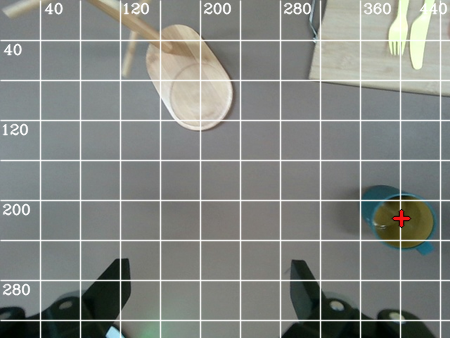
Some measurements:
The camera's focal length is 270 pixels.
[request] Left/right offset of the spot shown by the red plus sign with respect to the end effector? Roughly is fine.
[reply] 31 cm to the right to line up with the spot shown by the red plus sign.
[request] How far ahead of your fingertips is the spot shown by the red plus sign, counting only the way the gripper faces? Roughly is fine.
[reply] I'd say 29 cm.
